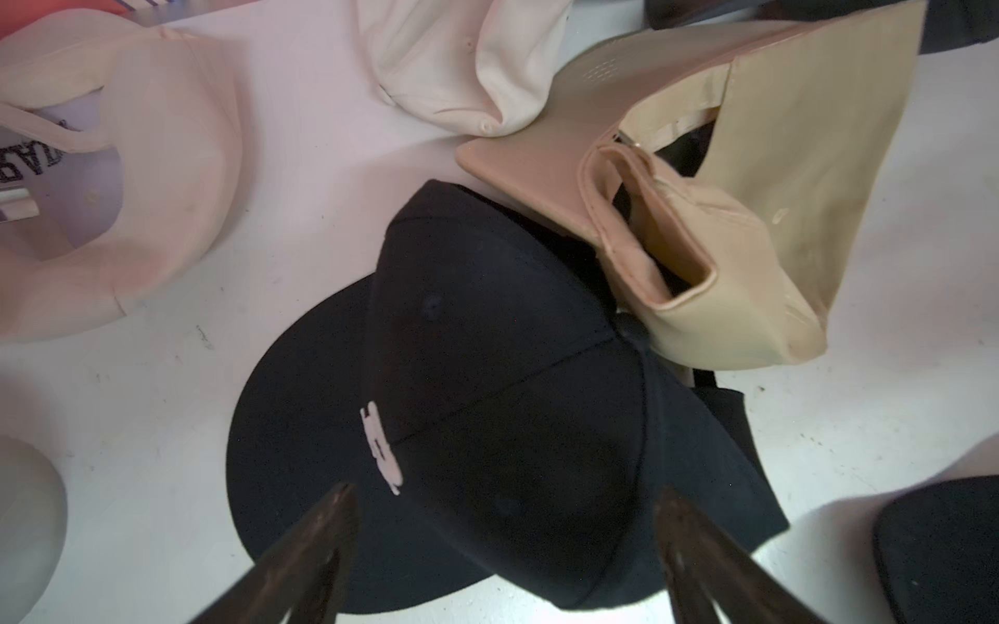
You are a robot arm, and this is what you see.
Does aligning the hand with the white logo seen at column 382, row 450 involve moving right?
no
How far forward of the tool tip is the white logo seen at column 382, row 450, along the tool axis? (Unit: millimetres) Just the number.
24
